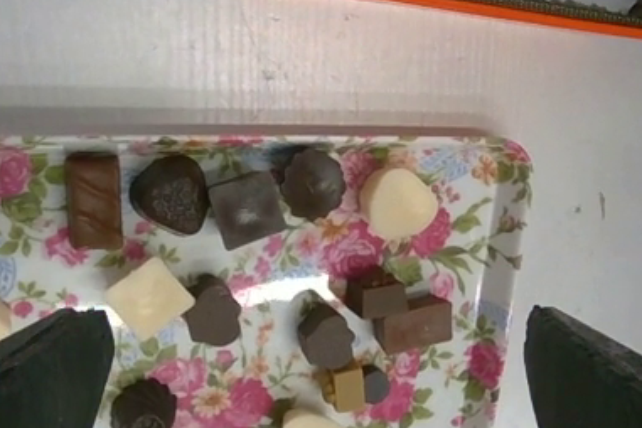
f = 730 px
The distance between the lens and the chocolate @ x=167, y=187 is 11 inches.
